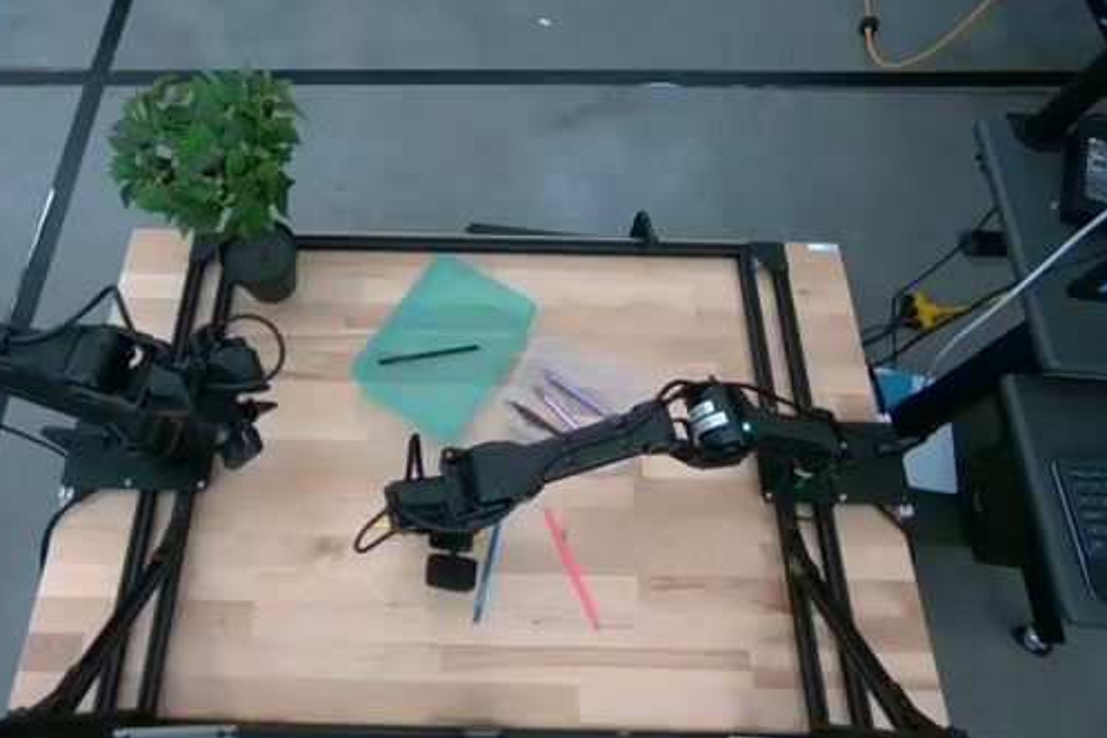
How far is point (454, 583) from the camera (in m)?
0.887
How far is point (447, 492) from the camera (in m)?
0.807
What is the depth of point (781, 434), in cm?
81.8
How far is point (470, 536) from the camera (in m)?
0.929
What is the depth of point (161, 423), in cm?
91.4
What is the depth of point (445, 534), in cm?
92.1
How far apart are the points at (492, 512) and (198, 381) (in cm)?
33.6
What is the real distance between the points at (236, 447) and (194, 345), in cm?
14.9
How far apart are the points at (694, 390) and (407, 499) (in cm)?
33.5
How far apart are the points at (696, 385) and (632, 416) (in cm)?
8.5
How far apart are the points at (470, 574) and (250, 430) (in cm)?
32.6
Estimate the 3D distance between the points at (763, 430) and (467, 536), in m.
0.390
